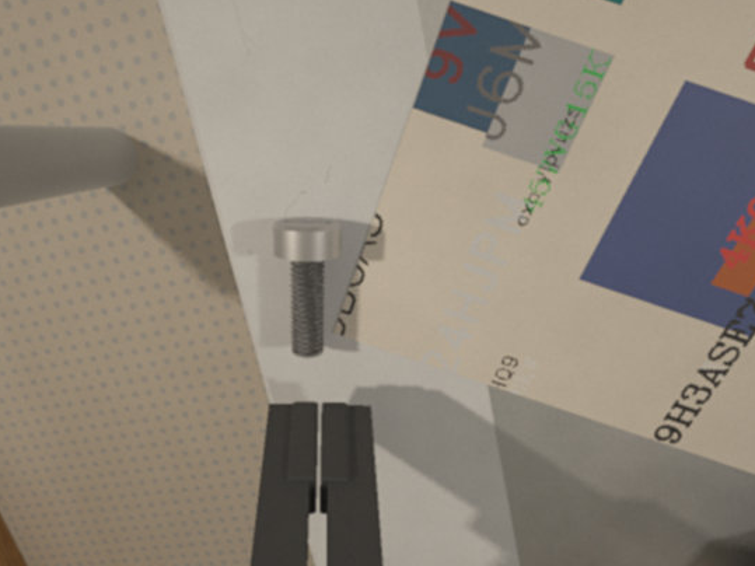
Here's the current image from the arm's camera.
Moving straight along its axis, the tool tip reaches the level of the bolt after 2.3 cm.
The along-axis distance from the fingertips to the spot at pixel (320, 320) works out to 2.0 cm.
The spot at pixel (737, 137) lies to the gripper's right.
The forward distance from the fingertips along the gripper's pointing direction to the spot at pixel (737, 137) is 3.8 cm.
